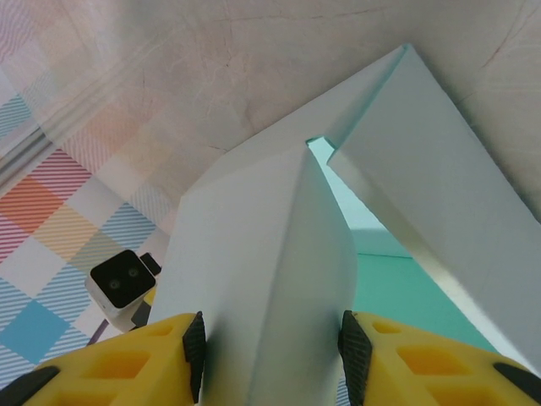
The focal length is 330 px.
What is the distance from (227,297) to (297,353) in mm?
26

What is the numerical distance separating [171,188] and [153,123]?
0.13 meters

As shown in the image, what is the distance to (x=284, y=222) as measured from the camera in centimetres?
8.7

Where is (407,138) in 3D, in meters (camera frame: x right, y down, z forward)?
(0.037, -0.017, 0.086)

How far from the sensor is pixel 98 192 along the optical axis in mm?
710

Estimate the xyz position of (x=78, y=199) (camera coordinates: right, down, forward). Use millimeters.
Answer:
(-396, -11, 694)

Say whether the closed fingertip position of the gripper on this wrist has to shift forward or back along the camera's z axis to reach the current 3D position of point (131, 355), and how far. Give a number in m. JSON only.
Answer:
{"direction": "back", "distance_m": 0.023}

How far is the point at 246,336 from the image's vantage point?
81 millimetres

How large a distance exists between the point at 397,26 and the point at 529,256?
81 mm

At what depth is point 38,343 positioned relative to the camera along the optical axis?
24.83 inches

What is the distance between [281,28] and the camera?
0.11m

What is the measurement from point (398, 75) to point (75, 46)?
0.735 feet

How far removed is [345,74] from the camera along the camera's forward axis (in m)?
0.11

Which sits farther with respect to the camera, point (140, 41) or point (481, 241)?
point (140, 41)

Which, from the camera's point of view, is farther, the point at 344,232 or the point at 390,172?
the point at 344,232

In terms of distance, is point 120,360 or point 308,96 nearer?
point 120,360

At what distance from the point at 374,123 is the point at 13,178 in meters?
0.77

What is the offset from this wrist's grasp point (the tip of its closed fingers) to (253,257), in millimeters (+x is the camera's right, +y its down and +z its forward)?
(-5, -20, 1)

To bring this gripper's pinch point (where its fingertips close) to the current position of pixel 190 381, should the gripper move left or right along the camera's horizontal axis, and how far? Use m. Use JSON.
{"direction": "left", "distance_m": 0.020}

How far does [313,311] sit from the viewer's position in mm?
88

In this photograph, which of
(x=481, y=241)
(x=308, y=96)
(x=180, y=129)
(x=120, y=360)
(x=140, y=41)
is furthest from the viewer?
(x=180, y=129)

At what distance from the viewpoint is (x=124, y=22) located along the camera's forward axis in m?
0.17

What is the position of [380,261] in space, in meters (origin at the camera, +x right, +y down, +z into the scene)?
(0.071, 0.036, 0.206)

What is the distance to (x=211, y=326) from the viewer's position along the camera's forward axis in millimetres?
99

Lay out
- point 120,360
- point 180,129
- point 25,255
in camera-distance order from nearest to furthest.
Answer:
point 120,360 < point 180,129 < point 25,255

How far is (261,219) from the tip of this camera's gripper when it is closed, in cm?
3.1

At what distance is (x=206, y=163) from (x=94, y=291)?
136mm
